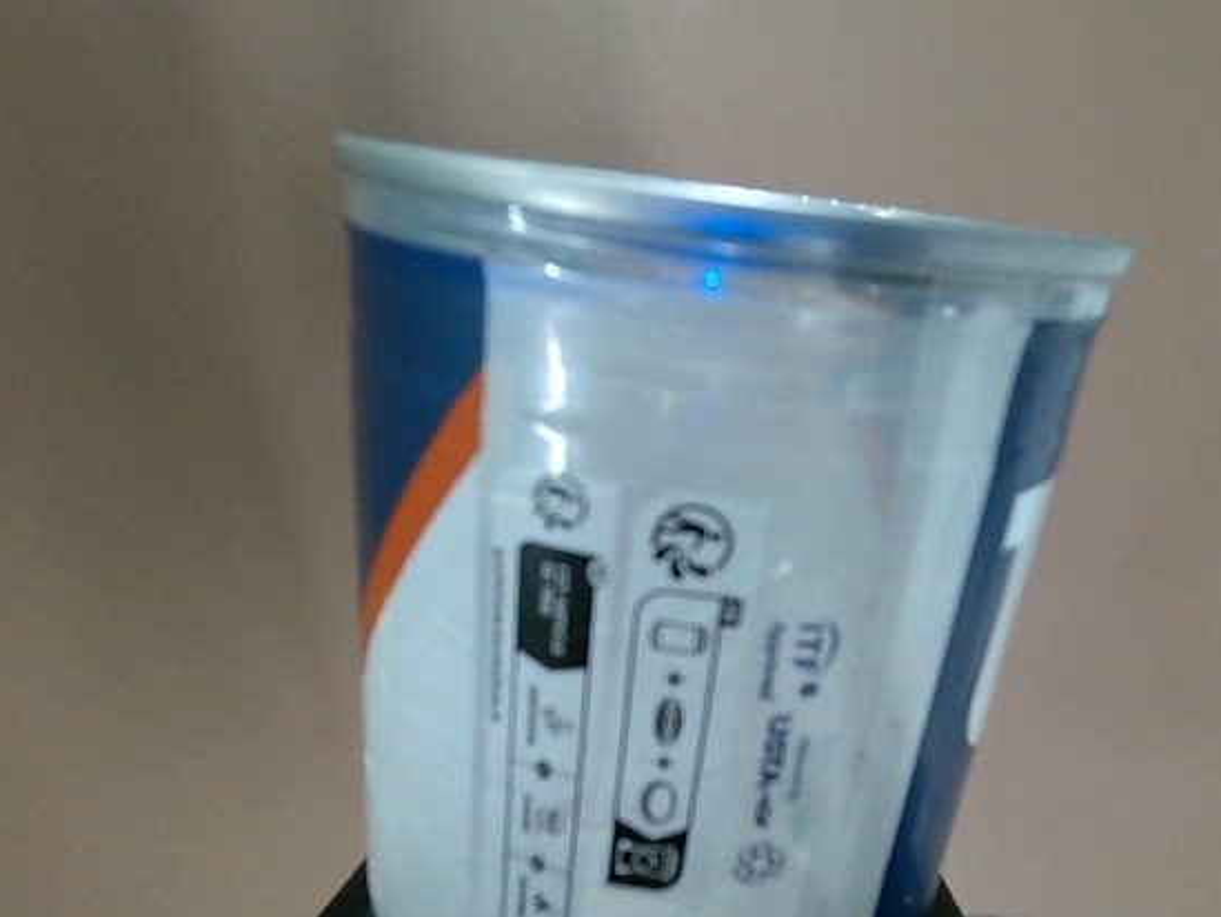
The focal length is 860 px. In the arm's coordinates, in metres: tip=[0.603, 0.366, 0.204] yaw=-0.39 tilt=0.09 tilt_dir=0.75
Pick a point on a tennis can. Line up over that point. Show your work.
Tennis can: at (704, 600)
Where the gripper would land: (662, 658)
Error right in the image ~ 0.007 m
Error up in the image ~ 0.057 m
Image right, in the arm's axes = (cos(yaw), sin(yaw)) = (cos(-0.39), sin(-0.39)) = (0.925, -0.380)
Image up, in the arm's axes = (-sin(yaw), cos(yaw)) = (0.380, 0.925)
Move = error right * image right + error up * image up = 0.007 * (0.925, -0.380) + 0.057 * (0.380, 0.925) = (0.028, 0.050) m
New position = tip + move = (0.603, 0.366) + (0.028, 0.050) = (0.631, 0.416) m
Length of the move = sqrt(0.028**2 + 0.050**2) = 0.057 m
Already lined up (within 0.02 m)? 0.057 >= 0.02, so no
